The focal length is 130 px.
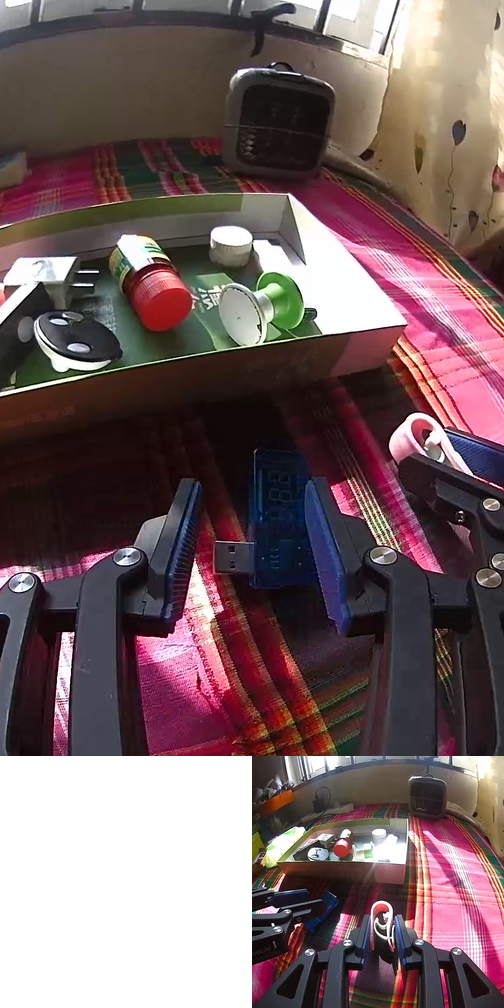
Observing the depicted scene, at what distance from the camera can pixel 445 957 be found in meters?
0.062

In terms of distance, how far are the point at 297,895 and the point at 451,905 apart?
0.630ft

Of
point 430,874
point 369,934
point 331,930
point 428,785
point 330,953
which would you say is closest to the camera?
point 330,953

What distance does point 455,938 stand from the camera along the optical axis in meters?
0.106

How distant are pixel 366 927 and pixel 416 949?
44 millimetres

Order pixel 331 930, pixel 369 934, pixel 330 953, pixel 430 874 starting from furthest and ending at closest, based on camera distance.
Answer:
pixel 430 874 > pixel 331 930 > pixel 369 934 > pixel 330 953

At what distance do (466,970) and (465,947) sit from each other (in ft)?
0.222

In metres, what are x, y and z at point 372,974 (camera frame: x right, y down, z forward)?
(-0.006, 0.087, 0.096)

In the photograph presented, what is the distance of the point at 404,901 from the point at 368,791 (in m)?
0.537

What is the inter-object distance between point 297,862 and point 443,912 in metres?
0.224

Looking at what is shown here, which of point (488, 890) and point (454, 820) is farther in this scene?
point (454, 820)

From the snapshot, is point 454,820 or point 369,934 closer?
point 369,934

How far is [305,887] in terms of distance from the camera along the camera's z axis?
0.183 metres

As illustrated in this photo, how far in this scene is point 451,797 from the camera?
383 millimetres

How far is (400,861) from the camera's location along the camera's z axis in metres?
0.194

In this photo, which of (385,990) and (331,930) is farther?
(331,930)

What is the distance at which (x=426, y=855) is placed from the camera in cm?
20.3

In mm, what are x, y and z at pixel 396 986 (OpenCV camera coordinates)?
(16, 95, 85)

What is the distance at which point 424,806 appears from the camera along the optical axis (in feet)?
1.007

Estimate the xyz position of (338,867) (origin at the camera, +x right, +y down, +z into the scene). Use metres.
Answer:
(-0.053, -0.019, 0.164)

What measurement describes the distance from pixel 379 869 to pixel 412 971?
11.9cm

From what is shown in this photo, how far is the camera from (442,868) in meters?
0.177

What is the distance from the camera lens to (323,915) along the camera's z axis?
0.445ft
